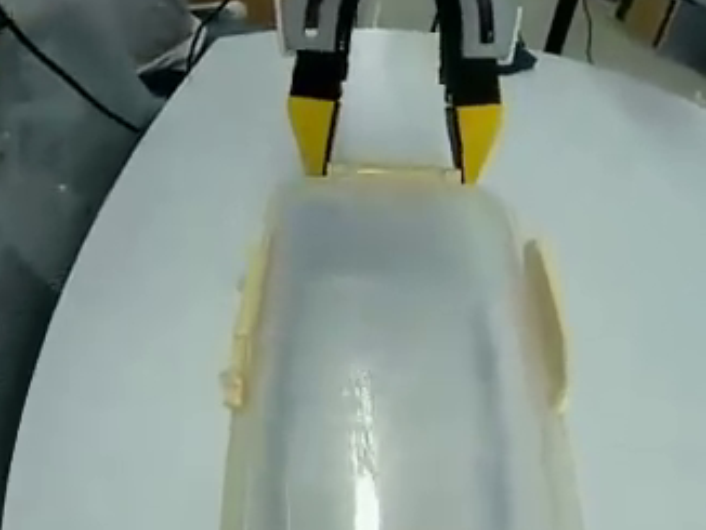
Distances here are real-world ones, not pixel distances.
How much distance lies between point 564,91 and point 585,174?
0.186 metres

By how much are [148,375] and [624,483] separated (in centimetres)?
25.8

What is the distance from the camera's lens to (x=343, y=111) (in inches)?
15.59

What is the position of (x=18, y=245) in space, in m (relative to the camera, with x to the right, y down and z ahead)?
(-0.234, -0.032, 0.261)

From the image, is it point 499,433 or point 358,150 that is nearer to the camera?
point 499,433

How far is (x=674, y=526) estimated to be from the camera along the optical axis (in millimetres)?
165

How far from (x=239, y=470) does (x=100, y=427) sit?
0.269 feet

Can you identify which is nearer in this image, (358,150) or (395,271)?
(395,271)

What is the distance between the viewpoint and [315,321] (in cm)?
24.3

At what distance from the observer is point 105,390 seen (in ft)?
0.703

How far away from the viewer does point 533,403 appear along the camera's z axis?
213 mm

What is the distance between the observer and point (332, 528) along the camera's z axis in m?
0.171

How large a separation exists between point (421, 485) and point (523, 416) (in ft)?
0.213

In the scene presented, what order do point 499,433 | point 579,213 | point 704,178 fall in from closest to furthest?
point 499,433
point 579,213
point 704,178

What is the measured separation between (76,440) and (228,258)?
13.8 cm

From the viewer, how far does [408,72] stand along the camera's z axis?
46.6cm

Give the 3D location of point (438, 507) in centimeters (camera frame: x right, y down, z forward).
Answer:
(3.7, 10.6, 17.8)

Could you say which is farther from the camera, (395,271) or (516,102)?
(516,102)

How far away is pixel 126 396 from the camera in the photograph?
0.696 ft

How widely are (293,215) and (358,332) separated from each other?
0.100 metres

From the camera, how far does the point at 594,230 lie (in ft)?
1.013

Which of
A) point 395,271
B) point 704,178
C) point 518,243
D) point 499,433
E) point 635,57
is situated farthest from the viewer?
point 635,57

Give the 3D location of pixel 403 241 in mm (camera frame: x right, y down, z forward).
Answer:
(31, -15, 286)
